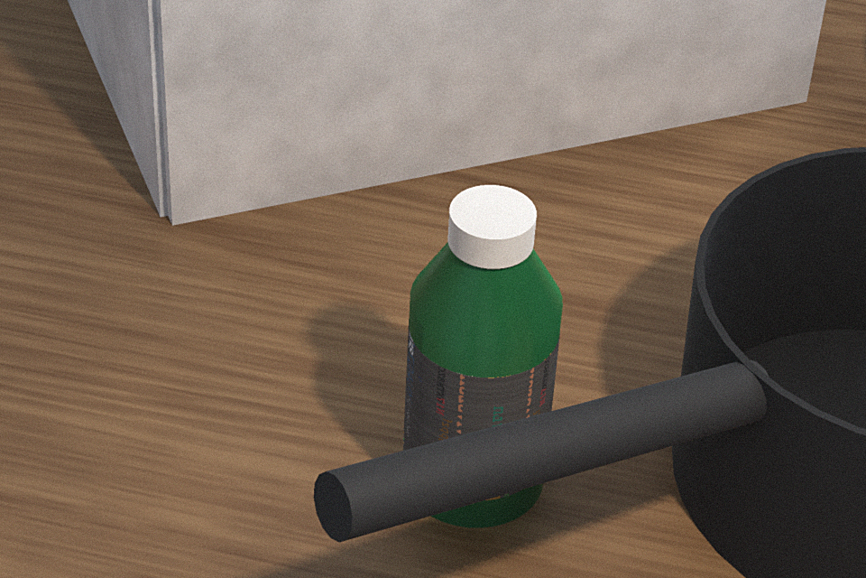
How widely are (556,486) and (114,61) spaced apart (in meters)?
0.30

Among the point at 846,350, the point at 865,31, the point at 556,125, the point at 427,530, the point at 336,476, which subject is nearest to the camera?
the point at 336,476

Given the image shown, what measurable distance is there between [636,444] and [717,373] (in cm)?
4.5

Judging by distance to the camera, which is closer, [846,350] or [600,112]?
[846,350]

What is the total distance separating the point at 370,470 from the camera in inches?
24.40

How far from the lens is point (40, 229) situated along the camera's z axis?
0.89m

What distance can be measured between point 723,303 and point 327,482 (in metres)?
0.25

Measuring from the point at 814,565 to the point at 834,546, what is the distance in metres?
0.01

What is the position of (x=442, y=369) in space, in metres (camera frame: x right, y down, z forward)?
(0.003, 0.028, 0.724)

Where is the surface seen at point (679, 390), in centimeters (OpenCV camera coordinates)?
(8.2, 3.4, 68.5)

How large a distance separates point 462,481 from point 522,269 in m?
0.10

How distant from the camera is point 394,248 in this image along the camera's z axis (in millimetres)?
893

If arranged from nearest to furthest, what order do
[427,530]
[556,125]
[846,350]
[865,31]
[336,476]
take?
[336,476] < [427,530] < [846,350] < [556,125] < [865,31]

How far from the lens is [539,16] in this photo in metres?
0.90

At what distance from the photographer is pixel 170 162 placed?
34.53 inches

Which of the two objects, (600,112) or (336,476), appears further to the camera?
(600,112)

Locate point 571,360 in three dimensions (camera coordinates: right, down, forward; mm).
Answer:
(57, 29, 843)

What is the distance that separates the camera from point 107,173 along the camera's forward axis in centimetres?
92.5

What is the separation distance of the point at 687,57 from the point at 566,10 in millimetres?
74

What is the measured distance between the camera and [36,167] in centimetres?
92.7

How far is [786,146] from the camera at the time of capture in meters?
0.96

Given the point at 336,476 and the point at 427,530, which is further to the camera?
the point at 427,530

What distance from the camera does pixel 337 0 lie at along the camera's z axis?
0.85 metres
